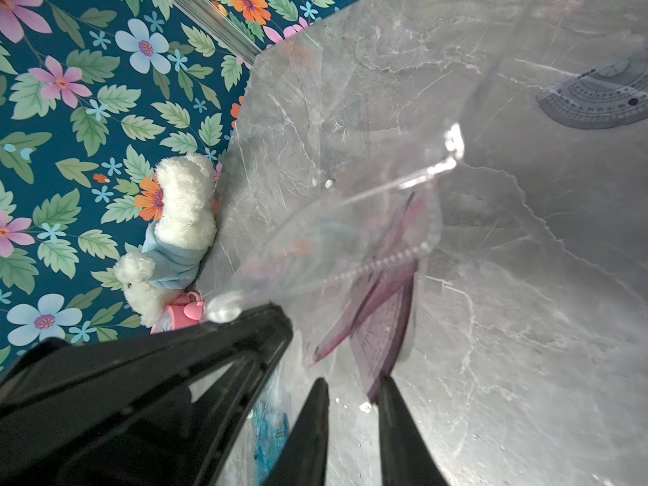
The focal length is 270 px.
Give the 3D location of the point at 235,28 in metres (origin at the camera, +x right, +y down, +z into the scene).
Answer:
(-0.198, -0.456, 0.627)

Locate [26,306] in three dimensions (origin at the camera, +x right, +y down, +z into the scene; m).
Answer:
(-0.505, 0.101, 0.513)

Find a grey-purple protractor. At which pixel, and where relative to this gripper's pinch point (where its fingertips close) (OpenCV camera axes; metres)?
(625, 84), offset (0.219, -0.160, 0.087)

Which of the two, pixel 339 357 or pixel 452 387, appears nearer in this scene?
pixel 452 387

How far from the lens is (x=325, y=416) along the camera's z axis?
8.8 cm

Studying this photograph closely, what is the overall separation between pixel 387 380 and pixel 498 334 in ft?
0.555

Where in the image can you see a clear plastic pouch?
[344, 190]

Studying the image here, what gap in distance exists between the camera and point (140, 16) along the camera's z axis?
1.793ft

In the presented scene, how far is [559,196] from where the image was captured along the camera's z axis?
0.648 ft

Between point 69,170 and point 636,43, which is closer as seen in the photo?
point 636,43

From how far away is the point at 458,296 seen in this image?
233 mm

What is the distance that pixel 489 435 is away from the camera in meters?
0.198

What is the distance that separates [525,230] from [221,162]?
23.92 inches

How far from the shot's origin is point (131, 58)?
549 mm

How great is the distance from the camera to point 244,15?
23.11 inches

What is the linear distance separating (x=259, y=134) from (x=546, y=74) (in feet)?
1.509

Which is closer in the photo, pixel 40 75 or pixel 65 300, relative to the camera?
pixel 40 75

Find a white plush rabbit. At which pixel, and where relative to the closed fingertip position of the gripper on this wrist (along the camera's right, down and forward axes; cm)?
(172, 235), offset (-26.6, -6.2, 39.5)

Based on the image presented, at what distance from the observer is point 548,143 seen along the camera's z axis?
0.688 feet

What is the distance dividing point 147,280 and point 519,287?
0.520m
